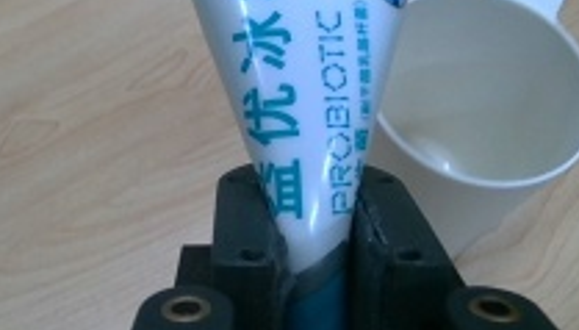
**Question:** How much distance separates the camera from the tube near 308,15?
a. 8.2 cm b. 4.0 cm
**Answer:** a

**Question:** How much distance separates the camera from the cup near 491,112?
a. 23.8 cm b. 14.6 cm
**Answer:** a

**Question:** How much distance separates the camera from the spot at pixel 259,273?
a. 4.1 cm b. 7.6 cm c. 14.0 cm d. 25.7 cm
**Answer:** b

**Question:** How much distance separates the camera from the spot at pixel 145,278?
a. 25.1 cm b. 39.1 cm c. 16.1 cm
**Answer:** a

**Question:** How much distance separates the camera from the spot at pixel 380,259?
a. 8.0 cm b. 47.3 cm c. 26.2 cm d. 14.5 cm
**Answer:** a

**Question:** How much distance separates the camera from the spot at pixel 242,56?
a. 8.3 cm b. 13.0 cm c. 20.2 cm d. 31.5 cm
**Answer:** a

